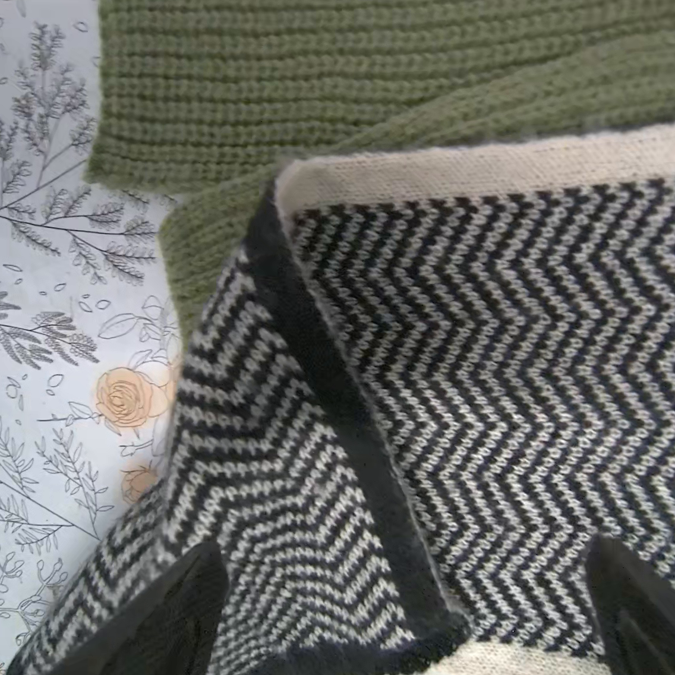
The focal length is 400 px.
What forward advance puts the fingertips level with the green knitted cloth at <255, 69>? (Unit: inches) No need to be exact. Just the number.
5

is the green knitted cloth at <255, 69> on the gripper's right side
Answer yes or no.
No.

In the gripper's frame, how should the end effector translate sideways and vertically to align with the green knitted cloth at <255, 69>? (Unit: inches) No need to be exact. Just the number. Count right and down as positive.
[-2, -4]

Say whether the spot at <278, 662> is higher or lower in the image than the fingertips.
Lower.

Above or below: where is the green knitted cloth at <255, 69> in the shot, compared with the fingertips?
Above.

